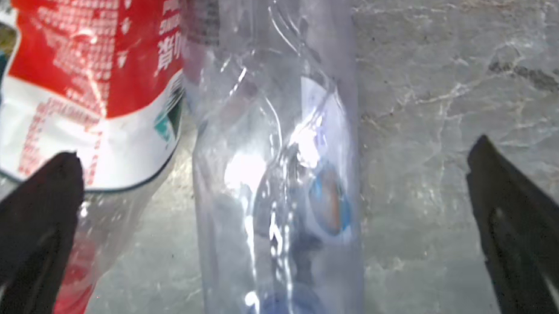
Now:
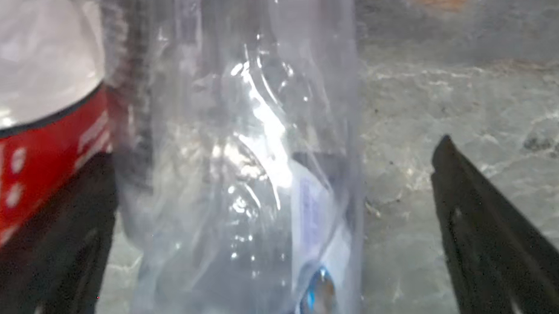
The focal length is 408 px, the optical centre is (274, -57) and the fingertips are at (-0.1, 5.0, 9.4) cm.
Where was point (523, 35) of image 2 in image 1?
out of view
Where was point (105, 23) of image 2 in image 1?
out of view
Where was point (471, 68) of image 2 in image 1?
[445, 4]
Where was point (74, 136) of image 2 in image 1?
out of view
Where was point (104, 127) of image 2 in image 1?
[178, 9]
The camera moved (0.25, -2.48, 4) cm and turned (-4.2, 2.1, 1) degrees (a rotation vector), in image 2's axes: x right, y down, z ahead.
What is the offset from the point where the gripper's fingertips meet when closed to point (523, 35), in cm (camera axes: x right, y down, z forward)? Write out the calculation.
Match in image 1: out of view, so can't triangulate
Estimated depth ≈ 11.6 cm
Right of the camera = (x - centre x) · depth / focal length = (523 - 274) · 11.6 / 408 = 7.1 cm
Down from the camera = (y - centre y) · depth / focal length = (35 - (-57)) · 11.6 / 408 = 2.6 cm
Offset = (right, down, depth) - fingertips = (7.1, 2.6, 11.6) - (-0.1, 5.0, 9.4) = (7.2, -2.4, 2.2) cm
Between the fingers? no
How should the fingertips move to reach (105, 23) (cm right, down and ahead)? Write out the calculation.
Match in image 1: out of view, so can't triangulate
Estimated depth ≈ 7.8 cm
Right of the camera = (x - centre x) · depth / focal length = (105 - 274) · 7.8 / 408 = -3.2 cm
Down from the camera = (y - centre y) · depth / focal length = (23 - (-57)) · 7.8 / 408 = 1.5 cm
Offset = (right, down, depth) - fingertips = (-3.2, 1.5, 7.8) - (-0.1, 5.0, 9.4) = (-3.1, -3.5, -1.6) cm
Between the fingers? no
